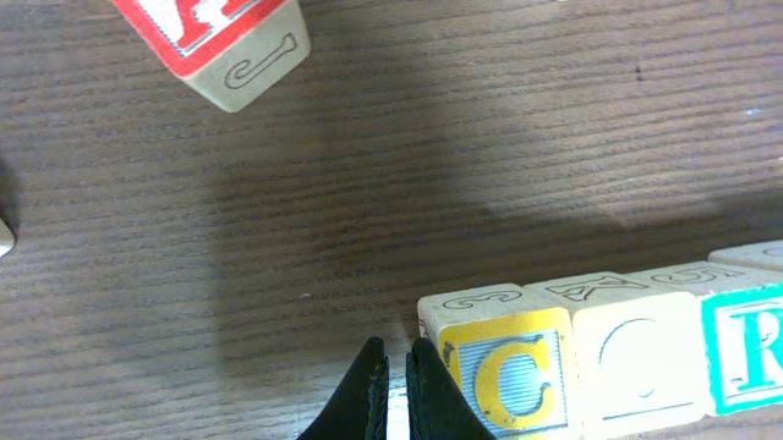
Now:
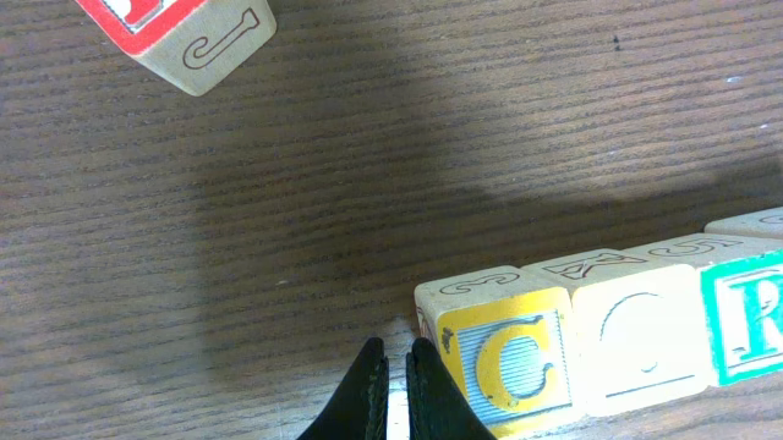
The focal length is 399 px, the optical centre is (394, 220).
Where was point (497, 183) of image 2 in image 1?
[518, 206]
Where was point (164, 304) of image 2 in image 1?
[191, 312]
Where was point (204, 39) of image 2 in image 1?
[246, 62]
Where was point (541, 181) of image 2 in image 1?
[561, 205]
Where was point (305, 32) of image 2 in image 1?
[337, 54]
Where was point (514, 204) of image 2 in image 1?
[534, 227]
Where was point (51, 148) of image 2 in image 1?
[92, 158]
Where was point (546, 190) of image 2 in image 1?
[565, 214]
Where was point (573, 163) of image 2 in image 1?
[592, 188]
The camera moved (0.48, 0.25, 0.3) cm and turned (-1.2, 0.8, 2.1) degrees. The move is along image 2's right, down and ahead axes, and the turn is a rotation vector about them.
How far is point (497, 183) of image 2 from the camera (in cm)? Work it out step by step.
In image 1: (518, 206)
Lens distortion: small
Without the rotation = (518, 206) rotated by (1.2, -0.8, -2.1) degrees = (511, 193)
Shift in x = 511 - 497 = 14 px
Pixels from centre = 511 - 394 = 117 px
Depth = (focal length * move right - pixels from centre * move ahead) / shift = (399 * 0.48 - 117 * 0.3) / 14 = (191.52 - 35.1) / 14 = 156.42 / 14 = 11.2 cm
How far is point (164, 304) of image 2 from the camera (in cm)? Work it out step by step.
In image 1: (191, 312)
Lens distortion: small
Without the rotation = (191, 312) rotated by (1.2, -0.8, -2.1) degrees = (188, 311)
Shift in x = 188 - 164 = 24 px
Pixels from centre = 188 - 394 = -206 px
Depth = (focal length * move right - pixels from centre * move ahead) / shift = (399 * 0.48 - (-206) * 0.3) / 24 = (191.52 - (-61.8)) / 24 = 253.32 / 24 = 10.6 cm
